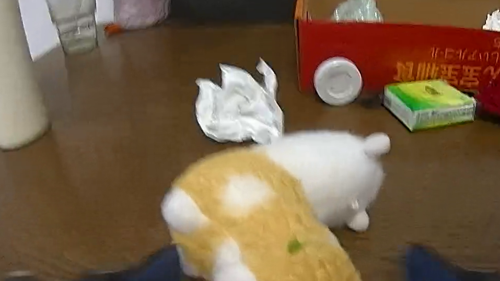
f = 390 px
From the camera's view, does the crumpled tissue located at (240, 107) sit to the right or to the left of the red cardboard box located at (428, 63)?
Left.
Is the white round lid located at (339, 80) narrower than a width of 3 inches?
Yes.
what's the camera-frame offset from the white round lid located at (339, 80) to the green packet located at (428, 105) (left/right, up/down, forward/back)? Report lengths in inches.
Right by 2.7 inches / down by 0.9 inches / back by 1.2 inches.
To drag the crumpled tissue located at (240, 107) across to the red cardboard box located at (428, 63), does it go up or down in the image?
Up.
